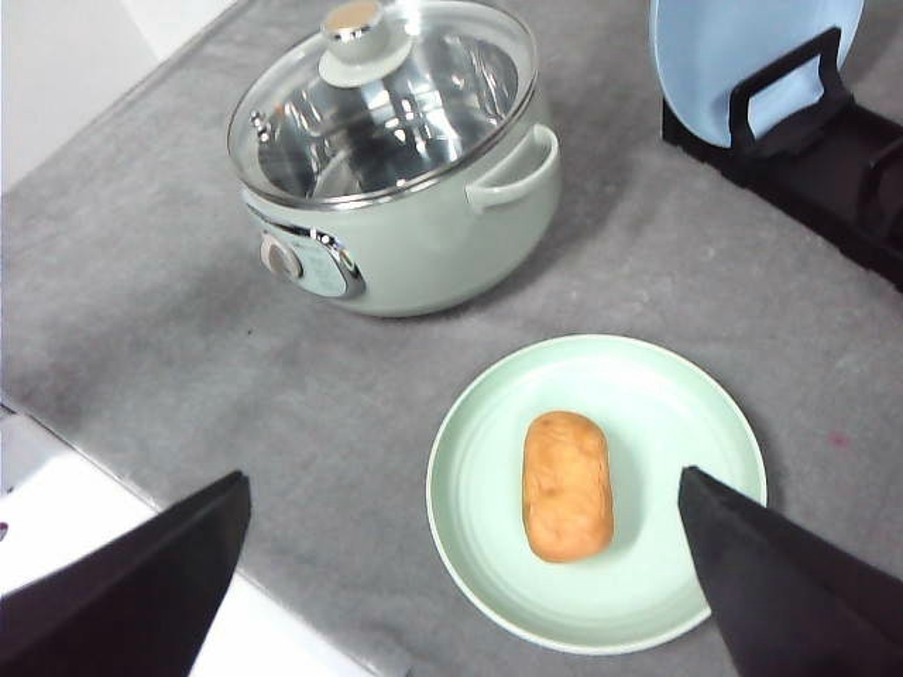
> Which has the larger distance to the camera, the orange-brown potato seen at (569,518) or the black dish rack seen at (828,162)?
the black dish rack
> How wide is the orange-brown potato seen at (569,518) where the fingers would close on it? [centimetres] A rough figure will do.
5cm
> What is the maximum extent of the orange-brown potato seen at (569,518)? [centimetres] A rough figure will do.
9cm
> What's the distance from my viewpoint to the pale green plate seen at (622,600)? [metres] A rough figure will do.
0.36m
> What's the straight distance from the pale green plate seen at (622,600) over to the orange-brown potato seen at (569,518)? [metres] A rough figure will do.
0.06m
